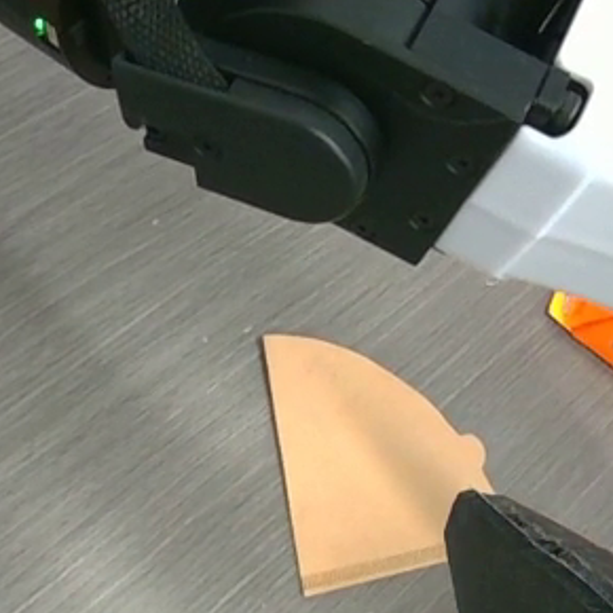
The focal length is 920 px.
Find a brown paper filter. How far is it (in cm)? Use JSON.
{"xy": [381, 463], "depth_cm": 43.3}
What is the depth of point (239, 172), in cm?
19.0
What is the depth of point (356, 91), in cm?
17.3
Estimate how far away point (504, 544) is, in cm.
12.5
